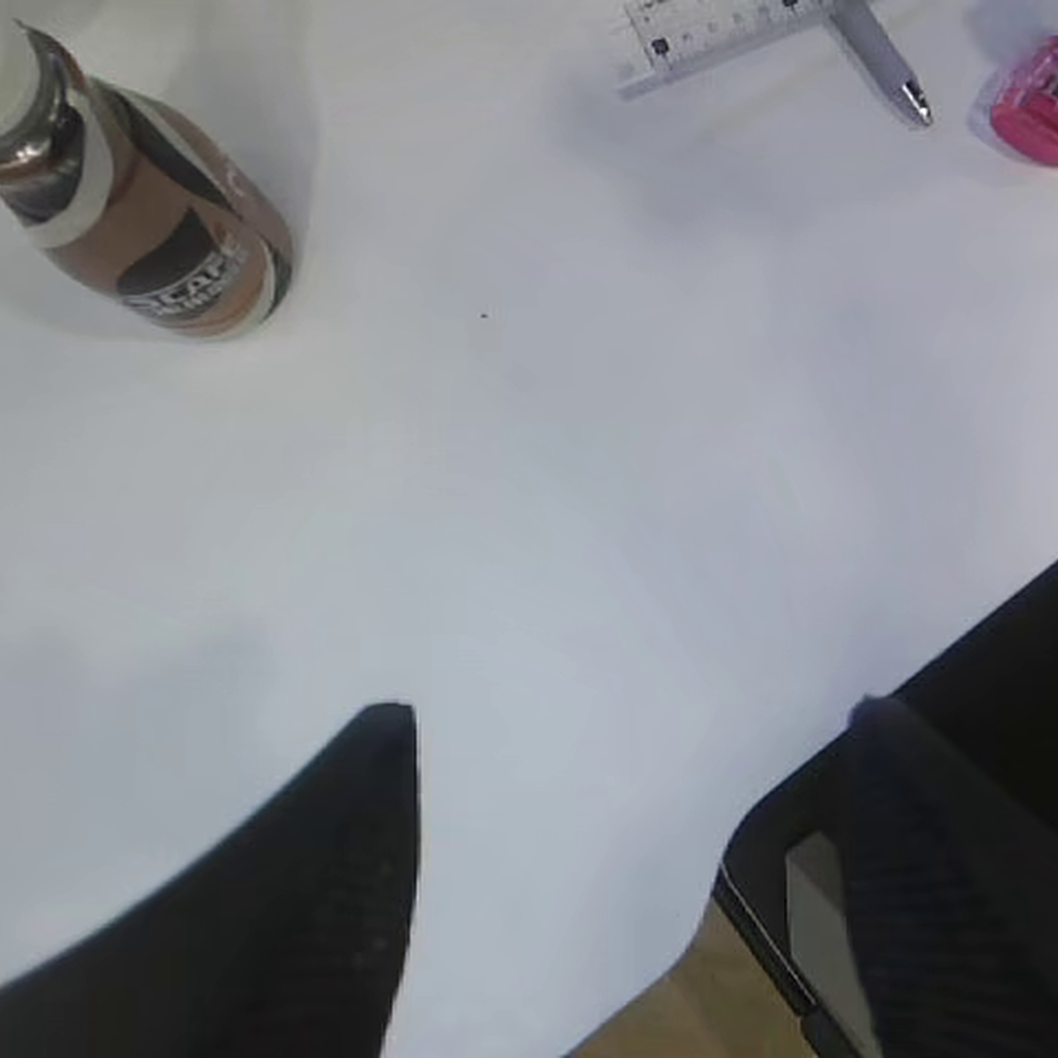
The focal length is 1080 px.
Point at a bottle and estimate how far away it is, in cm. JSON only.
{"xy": [115, 186], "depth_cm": 27.9}
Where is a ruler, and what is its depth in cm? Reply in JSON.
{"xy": [675, 38], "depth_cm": 39.7}
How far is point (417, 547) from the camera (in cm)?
38.4
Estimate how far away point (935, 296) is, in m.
0.389
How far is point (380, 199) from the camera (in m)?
0.394
